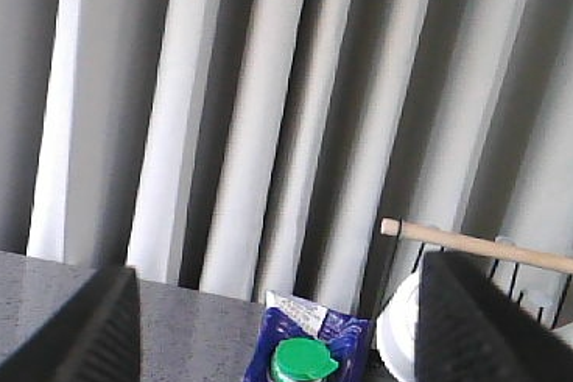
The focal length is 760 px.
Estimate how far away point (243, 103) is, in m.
0.787
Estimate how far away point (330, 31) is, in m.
0.759
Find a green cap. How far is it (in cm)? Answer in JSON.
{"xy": [301, 364], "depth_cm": 40.9}
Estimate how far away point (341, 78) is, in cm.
80.0
